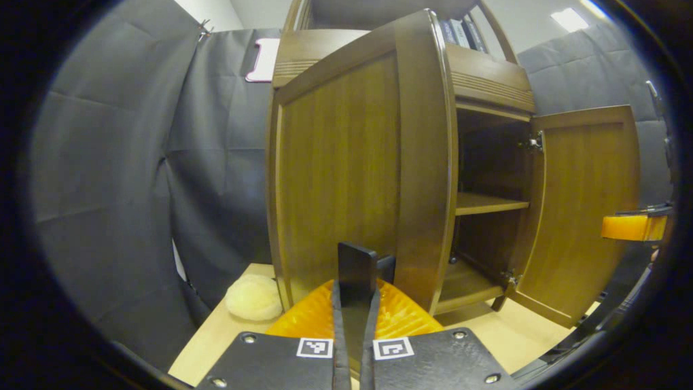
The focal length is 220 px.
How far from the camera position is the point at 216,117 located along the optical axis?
57.4cm

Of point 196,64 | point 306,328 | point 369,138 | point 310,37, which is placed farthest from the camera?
point 196,64

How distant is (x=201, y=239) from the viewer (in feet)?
1.97

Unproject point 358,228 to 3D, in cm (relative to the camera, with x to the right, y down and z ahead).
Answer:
(0.8, 2.6, 14.5)

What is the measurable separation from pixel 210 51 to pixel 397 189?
37.52 inches

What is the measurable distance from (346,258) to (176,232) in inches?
30.17

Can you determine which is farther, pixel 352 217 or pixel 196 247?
pixel 196 247

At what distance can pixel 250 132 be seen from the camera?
1.940ft

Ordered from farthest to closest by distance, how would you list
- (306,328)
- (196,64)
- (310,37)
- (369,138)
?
(196,64), (310,37), (369,138), (306,328)

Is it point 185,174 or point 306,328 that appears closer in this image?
point 306,328

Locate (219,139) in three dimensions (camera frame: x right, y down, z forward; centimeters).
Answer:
(-40.4, -19.0, 58.1)

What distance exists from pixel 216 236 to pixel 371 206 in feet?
2.17

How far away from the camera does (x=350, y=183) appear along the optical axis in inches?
5.65

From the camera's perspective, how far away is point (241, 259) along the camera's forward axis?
627 mm

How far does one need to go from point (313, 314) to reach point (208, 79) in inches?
33.83

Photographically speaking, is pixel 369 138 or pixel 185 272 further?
pixel 185 272

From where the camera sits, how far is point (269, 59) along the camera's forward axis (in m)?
0.58

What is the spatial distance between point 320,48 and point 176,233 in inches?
30.53

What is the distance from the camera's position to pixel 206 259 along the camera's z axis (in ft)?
2.00

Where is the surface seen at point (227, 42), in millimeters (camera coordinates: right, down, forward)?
(-488, -672, 553)

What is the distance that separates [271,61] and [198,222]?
66.7cm

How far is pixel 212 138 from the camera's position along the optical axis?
1.895 feet

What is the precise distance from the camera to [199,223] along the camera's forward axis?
594 millimetres
